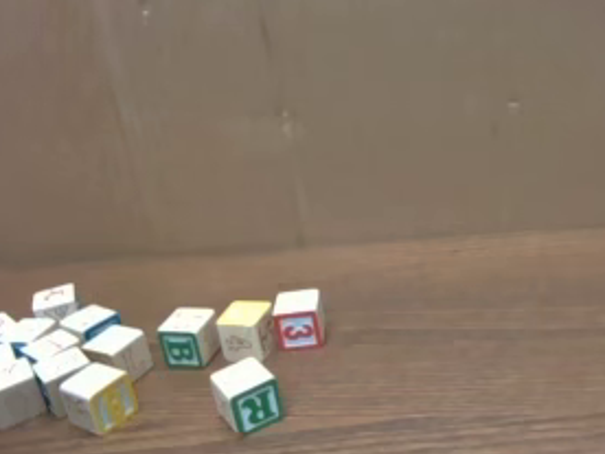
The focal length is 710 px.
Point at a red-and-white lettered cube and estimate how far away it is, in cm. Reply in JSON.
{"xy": [299, 310], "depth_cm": 48.3}
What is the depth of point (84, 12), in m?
0.590
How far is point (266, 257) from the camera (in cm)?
64.1
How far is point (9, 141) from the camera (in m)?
0.654
